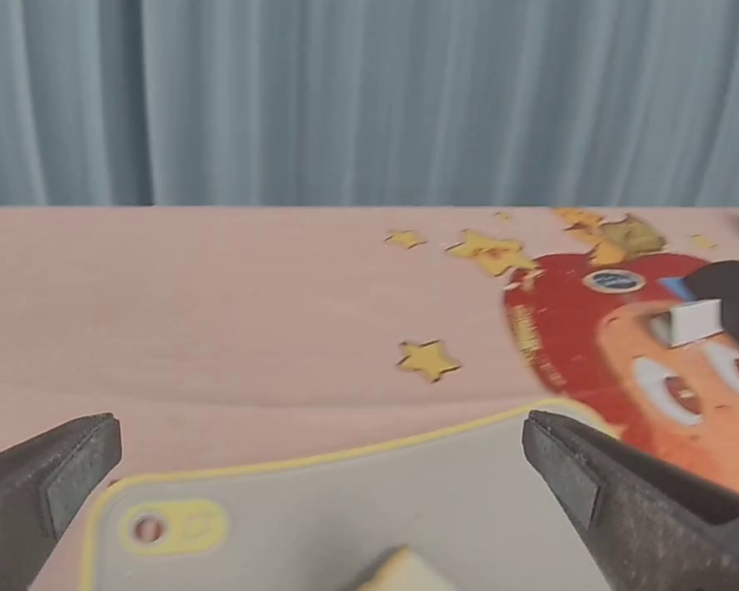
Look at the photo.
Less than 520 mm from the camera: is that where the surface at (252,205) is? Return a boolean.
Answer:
False
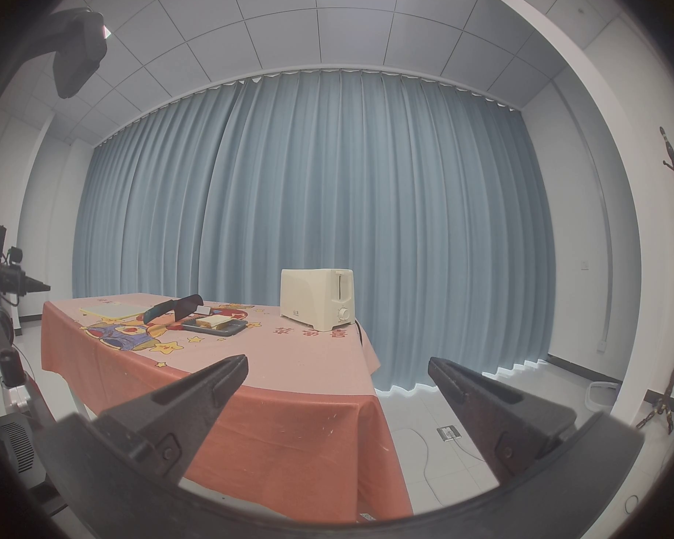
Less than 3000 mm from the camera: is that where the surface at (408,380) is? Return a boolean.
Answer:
True
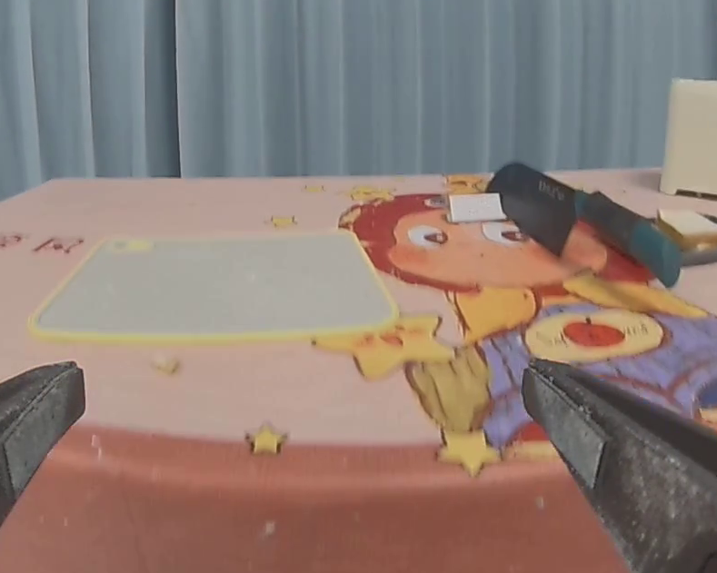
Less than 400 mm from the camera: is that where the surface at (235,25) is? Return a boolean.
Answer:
False
